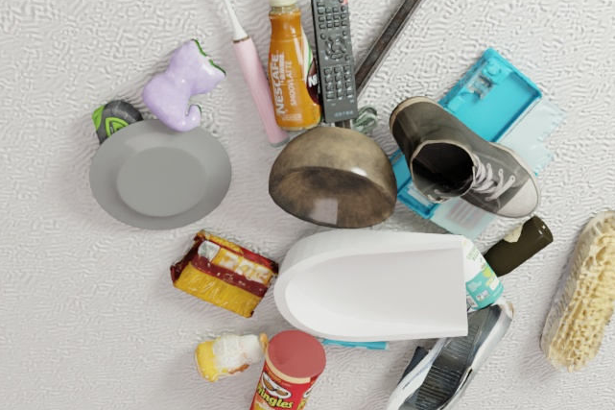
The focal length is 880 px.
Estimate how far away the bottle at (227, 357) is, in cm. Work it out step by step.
Edges: (196, 366), (268, 341)
Actual size ~ 11.1 cm
Size in the image = sqrt((268 - 196)**2 + (366 - 341)**2) = 76 px
Distance = focal length * actual size / size in the image = 880 * 11.1 / 76 = 128.5 cm
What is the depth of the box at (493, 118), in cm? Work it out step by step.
Edges: (534, 82), (415, 213)
Actual size ~ 23.4 cm
Size in the image = sqrt((534 - 415)**2 + (213 - 82)**2) = 177 px
Distance = focal length * actual size / size in the image = 880 * 23.4 / 177 = 116.3 cm
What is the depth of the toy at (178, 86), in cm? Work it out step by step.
Edges: (209, 57), (157, 119)
Actual size ~ 9.7 cm
Size in the image = sqrt((209 - 157)**2 + (119 - 57)**2) = 81 px
Distance = focal length * actual size / size in the image = 880 * 9.7 / 81 = 105.4 cm
